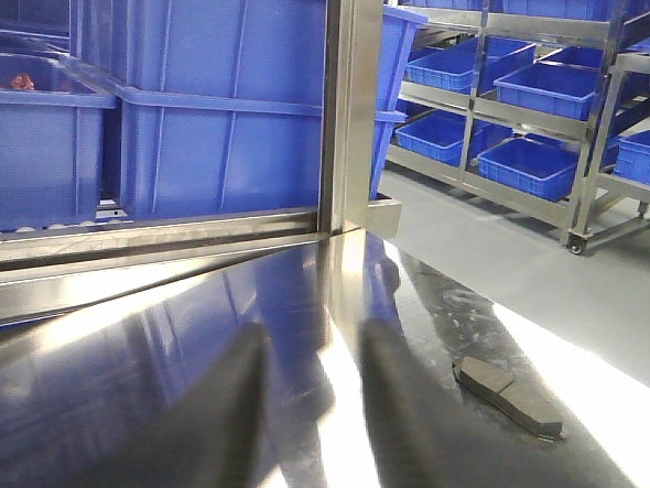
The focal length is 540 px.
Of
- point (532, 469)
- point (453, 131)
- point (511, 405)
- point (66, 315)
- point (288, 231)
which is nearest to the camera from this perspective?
point (532, 469)

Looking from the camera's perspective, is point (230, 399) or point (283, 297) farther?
point (283, 297)

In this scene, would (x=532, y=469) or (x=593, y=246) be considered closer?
(x=532, y=469)

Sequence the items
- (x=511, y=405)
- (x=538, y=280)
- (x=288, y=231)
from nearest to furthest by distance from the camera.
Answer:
(x=511, y=405), (x=288, y=231), (x=538, y=280)

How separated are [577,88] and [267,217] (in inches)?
88.20

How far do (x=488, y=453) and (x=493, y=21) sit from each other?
2769 millimetres

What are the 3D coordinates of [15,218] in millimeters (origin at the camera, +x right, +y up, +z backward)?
(-379, 31, -666)

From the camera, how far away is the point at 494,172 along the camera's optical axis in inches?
111.05

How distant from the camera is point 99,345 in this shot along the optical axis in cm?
53.9

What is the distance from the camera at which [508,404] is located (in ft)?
1.589

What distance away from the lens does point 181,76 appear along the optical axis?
0.670 m

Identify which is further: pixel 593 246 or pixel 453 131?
pixel 453 131

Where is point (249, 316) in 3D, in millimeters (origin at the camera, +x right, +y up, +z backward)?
(-83, -80, -602)

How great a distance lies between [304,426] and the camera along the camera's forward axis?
46.1cm

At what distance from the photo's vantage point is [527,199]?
2.699 metres

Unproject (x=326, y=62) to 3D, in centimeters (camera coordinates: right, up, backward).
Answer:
(0.2, 23.8, -70.4)

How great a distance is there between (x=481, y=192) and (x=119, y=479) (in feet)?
9.816

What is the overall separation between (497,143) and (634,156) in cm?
82.5

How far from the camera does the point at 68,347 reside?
53.2 centimetres

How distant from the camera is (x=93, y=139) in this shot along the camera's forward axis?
0.677 m

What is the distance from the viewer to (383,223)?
36.82 inches

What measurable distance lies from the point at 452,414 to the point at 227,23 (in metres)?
0.680

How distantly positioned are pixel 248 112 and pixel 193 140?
0.279 ft
